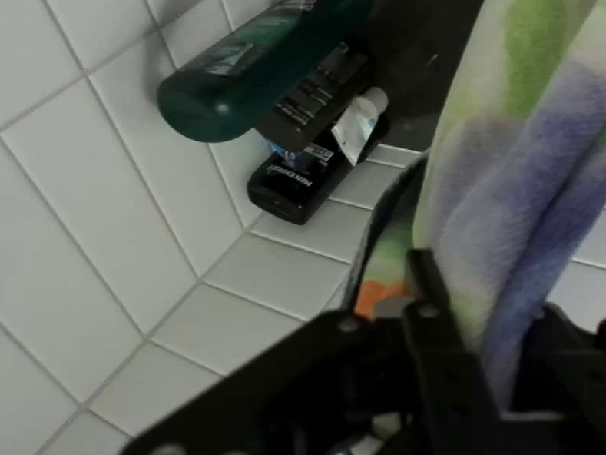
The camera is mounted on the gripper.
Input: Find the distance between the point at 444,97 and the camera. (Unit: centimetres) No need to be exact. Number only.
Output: 55
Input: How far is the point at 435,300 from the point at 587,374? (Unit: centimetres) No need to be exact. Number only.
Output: 4
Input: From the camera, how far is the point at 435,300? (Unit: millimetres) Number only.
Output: 132
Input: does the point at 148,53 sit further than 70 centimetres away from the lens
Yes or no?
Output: No.
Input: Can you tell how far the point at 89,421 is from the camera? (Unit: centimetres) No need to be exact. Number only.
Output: 46
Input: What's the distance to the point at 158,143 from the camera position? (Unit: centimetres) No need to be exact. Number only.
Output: 47
